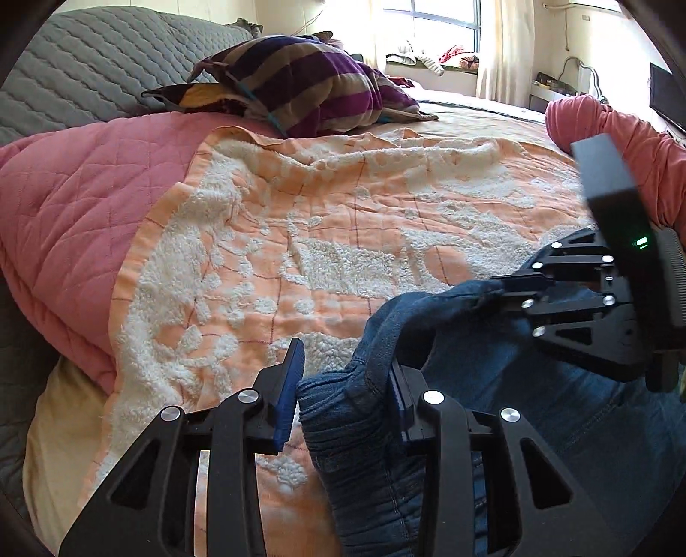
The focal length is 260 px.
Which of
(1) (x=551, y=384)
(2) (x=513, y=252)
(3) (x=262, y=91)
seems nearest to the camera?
(1) (x=551, y=384)

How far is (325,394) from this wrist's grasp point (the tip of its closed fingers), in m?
0.024

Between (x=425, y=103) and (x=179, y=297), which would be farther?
(x=425, y=103)

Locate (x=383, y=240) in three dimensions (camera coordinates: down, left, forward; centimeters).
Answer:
(-4.4, -4.4, 26.8)

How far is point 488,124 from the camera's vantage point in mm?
680

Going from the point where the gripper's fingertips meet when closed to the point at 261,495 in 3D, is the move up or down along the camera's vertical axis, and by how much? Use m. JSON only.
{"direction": "down", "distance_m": 0.084}

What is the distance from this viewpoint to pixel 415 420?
7.0 centimetres

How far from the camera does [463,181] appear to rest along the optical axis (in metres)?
0.359

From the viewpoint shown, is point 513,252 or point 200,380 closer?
point 200,380

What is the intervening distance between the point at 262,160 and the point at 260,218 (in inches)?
3.24

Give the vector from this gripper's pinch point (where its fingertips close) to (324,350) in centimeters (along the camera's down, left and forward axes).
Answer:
(1.4, 1.1, 5.5)

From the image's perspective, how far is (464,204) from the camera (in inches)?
12.49

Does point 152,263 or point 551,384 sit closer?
point 551,384

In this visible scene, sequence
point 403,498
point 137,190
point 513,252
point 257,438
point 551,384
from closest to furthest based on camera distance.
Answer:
1. point 257,438
2. point 403,498
3. point 551,384
4. point 137,190
5. point 513,252

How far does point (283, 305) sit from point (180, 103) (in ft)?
1.610

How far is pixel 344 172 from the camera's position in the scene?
344mm

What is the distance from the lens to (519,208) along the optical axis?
311 millimetres

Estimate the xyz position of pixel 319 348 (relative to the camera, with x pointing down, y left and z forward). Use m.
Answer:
(0.048, 0.015, 0.186)

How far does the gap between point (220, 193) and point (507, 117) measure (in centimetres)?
123.3

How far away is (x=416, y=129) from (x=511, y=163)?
0.843ft

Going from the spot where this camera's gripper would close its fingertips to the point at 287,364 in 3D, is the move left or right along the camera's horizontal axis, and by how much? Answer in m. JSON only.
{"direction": "left", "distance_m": 0.020}

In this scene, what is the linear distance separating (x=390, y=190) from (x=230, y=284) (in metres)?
0.238

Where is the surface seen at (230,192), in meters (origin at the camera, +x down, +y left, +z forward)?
(-0.097, 0.117, 0.253)

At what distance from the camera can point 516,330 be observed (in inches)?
5.74

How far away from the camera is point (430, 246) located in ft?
0.846

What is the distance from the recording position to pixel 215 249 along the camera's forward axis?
9.14 inches

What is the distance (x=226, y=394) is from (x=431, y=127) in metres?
0.725
